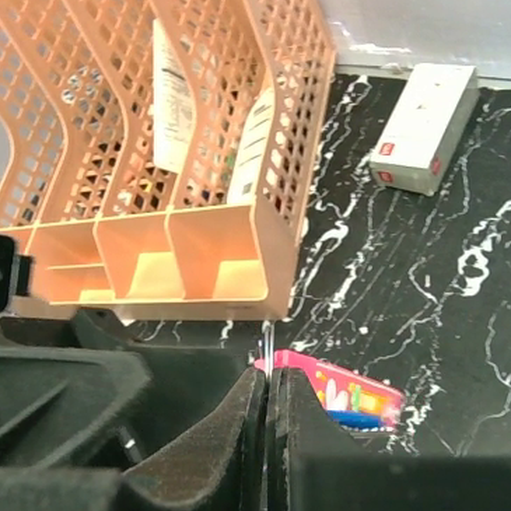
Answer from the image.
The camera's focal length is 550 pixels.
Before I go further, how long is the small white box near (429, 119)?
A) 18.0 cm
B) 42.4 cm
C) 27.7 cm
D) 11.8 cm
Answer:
D) 11.8 cm
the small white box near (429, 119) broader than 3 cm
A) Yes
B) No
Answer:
A) Yes
